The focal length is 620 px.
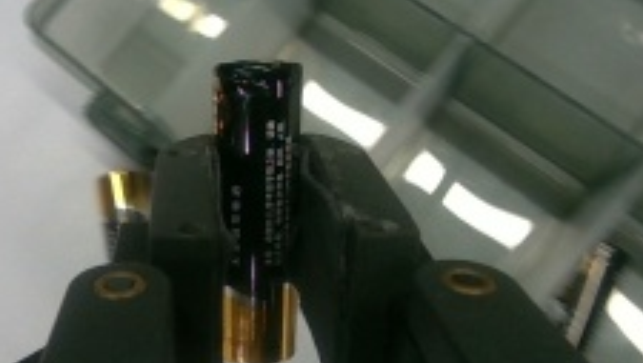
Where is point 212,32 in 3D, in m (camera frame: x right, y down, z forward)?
(-0.036, -0.048, 0.201)

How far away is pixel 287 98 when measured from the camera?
0.333ft

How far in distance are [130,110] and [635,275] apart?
0.455ft

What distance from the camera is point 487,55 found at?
6.09 inches

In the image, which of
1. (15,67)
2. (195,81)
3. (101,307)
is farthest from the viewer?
(15,67)

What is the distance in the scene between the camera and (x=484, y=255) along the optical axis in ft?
0.595

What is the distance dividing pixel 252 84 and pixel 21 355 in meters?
0.134

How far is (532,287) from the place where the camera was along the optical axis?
175 millimetres

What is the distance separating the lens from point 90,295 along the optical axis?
6.7 centimetres

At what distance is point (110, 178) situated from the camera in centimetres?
17.8

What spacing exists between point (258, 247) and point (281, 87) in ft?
0.085

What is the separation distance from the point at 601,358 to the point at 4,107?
0.195m

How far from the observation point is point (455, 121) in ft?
0.622

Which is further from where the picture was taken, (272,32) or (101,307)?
(272,32)

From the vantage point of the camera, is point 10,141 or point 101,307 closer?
point 101,307

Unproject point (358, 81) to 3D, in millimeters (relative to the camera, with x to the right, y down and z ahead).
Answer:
(10, -30, 194)

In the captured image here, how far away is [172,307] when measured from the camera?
0.068 metres

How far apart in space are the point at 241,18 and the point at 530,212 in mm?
95

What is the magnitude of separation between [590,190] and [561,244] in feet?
0.058

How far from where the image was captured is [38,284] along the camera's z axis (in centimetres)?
18.5

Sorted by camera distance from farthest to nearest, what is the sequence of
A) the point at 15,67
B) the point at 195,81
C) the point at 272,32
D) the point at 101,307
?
the point at 15,67, the point at 272,32, the point at 195,81, the point at 101,307

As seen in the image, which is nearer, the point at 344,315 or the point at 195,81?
the point at 344,315

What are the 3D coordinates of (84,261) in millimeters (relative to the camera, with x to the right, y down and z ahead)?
(-74, 25, 185)
